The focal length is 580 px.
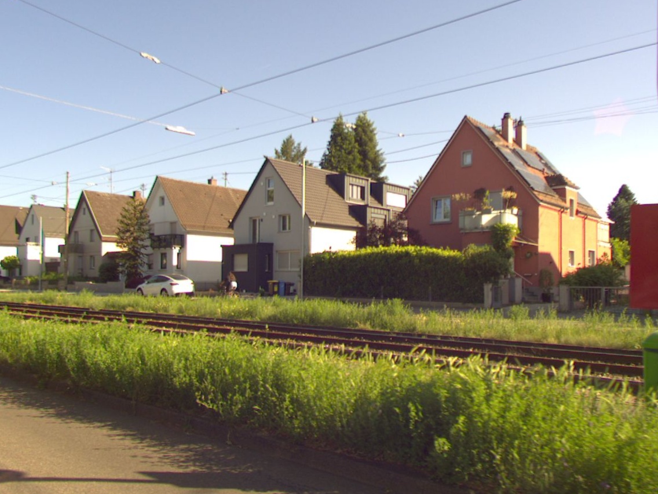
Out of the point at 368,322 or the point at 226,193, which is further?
the point at 226,193

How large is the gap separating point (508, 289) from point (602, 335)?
15.6m

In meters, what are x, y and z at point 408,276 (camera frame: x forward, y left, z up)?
(28.10, -3.89, -1.43)

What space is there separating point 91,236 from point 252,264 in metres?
28.4

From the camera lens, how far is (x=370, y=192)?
51.1 meters

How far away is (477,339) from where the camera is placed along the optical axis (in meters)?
13.2

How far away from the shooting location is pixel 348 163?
61851mm

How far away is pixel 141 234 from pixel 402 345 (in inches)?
1849

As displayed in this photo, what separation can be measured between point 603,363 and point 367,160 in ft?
183

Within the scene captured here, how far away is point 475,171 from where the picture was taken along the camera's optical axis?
32760mm

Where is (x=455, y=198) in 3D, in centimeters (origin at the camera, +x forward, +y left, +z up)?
(3123, -683, 256)

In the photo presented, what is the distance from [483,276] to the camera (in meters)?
25.8

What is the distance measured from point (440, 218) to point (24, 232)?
60.2 m

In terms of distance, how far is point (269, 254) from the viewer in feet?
140

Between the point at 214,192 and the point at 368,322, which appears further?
the point at 214,192

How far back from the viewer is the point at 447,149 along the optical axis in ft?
111

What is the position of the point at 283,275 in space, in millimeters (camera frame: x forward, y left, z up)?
(42272, 3336, -2028)

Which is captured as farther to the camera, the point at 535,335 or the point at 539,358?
the point at 535,335

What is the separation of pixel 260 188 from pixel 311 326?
1142 inches

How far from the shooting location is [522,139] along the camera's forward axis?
37.2 metres

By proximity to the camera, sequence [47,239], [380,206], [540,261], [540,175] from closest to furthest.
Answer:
[540,261] < [540,175] < [380,206] < [47,239]

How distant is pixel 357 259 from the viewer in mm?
30051

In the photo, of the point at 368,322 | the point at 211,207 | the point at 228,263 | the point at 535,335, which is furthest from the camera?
the point at 211,207
